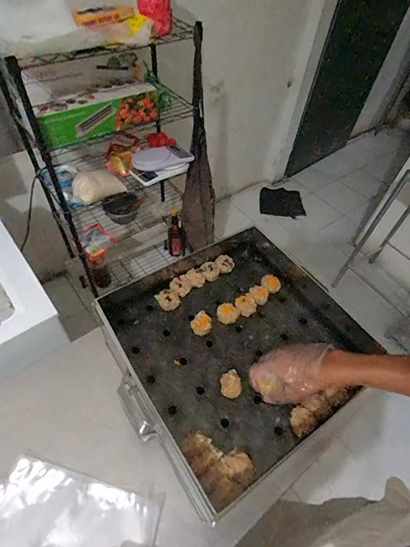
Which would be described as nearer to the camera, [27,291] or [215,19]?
[27,291]

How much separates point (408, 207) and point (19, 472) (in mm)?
1909

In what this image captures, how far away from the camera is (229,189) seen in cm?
237.7

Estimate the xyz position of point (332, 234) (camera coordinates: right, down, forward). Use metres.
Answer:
(0.852, -0.260, 2.164)

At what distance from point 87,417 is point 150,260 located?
44.41 inches

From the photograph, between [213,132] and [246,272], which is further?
[213,132]

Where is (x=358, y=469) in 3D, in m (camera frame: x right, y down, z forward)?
(0.611, 0.780, 1.288)

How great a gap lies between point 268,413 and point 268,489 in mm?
146

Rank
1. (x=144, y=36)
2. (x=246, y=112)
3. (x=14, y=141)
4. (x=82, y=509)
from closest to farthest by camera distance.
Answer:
(x=82, y=509), (x=144, y=36), (x=14, y=141), (x=246, y=112)

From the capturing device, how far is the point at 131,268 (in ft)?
5.520

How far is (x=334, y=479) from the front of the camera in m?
1.285

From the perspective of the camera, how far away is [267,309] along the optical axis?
27.90 inches

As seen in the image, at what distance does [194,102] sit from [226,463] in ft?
3.371

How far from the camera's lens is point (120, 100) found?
37.33 inches

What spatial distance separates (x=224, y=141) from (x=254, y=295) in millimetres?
1606

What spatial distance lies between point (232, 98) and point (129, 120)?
100.4 centimetres

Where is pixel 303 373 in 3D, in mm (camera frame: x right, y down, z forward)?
(154, 156, 507)

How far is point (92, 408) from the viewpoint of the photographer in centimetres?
64.4

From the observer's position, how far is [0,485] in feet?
1.826

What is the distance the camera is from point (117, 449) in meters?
0.604

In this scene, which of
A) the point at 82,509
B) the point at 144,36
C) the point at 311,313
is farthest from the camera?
the point at 144,36

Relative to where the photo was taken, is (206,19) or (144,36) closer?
(144,36)

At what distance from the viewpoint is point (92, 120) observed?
94.6 centimetres
